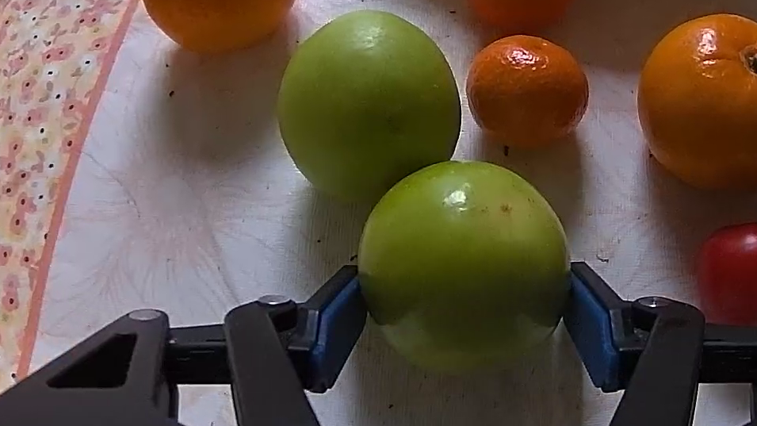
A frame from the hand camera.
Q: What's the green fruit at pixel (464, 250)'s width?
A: 4.7 centimetres
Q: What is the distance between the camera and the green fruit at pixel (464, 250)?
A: 11.9 centimetres
